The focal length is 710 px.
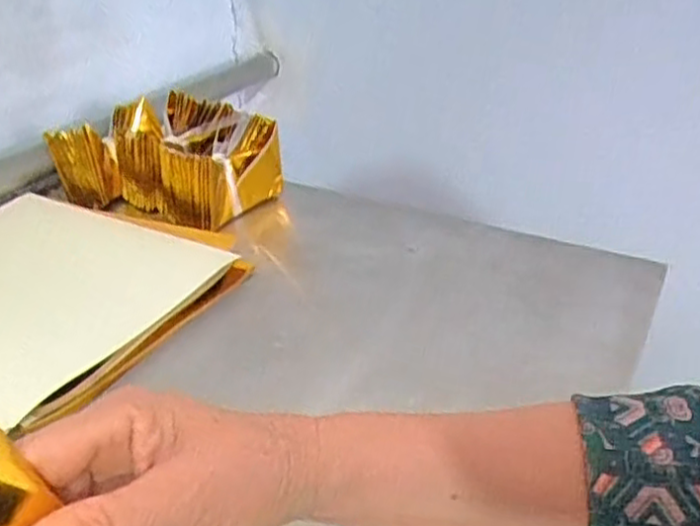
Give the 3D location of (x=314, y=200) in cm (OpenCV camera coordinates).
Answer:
(-3.3, -5.9, 67.5)

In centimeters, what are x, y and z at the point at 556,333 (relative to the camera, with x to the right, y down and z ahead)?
(14.2, 4.9, 49.0)

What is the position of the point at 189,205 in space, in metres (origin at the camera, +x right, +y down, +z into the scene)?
(-0.136, -0.049, 0.605)

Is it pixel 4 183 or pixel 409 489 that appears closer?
pixel 409 489

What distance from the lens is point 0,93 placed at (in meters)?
0.669

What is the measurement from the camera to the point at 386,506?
0.305m

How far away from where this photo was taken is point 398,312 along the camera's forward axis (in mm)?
511

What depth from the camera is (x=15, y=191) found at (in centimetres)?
69.6

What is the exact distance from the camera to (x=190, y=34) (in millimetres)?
960

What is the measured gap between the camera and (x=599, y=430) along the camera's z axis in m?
0.320

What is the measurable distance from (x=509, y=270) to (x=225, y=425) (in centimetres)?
32.1

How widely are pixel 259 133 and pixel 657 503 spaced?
1.442 ft

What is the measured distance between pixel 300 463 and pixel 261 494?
2.1cm

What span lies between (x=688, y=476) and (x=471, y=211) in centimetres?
79.7

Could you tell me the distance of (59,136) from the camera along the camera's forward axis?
643 mm

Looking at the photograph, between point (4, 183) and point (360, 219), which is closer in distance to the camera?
point (360, 219)

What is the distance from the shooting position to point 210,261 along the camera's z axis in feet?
1.886

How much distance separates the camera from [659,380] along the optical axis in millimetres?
858

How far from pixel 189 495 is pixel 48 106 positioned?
58.2cm

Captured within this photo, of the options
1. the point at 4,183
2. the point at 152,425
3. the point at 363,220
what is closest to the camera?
the point at 152,425

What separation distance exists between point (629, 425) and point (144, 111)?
53.4cm

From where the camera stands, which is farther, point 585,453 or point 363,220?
point 363,220

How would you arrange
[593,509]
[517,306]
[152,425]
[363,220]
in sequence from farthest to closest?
[363,220] > [517,306] > [593,509] > [152,425]
